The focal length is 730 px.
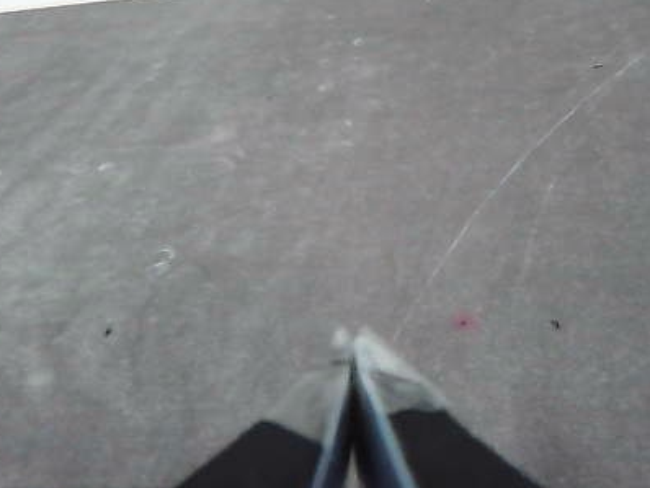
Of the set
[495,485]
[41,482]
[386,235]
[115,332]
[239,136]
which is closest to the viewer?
[495,485]

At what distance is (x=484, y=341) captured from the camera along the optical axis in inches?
11.58

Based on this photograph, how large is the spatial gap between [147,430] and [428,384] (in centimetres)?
10.8

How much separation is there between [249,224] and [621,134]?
21.1 centimetres

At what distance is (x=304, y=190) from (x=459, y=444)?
0.324 meters

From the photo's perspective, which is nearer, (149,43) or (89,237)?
(89,237)

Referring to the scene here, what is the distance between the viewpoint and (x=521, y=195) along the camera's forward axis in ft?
1.216

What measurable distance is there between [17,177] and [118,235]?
0.398 feet

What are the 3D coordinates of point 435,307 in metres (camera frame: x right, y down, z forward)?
(0.047, 0.027, 0.315)

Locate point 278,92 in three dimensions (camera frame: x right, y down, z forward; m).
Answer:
(-0.033, -0.109, 0.523)

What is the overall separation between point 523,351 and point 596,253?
69 millimetres

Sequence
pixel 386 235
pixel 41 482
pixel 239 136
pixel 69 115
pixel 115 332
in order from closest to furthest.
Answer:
1. pixel 41 482
2. pixel 115 332
3. pixel 386 235
4. pixel 239 136
5. pixel 69 115

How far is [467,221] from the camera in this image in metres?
0.361

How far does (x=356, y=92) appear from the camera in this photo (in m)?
0.502

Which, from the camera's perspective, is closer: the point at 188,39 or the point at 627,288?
the point at 627,288

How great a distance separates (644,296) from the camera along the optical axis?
29.9cm

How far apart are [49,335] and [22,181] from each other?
16.5 cm

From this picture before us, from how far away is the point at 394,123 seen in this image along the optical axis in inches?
17.99

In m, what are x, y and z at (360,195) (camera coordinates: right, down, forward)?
(0.019, -0.027, 0.396)

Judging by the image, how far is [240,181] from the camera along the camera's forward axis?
0.428m

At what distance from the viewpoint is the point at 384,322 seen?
313 millimetres

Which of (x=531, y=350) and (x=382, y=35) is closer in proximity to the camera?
(x=531, y=350)

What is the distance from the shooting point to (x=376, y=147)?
0.435 metres
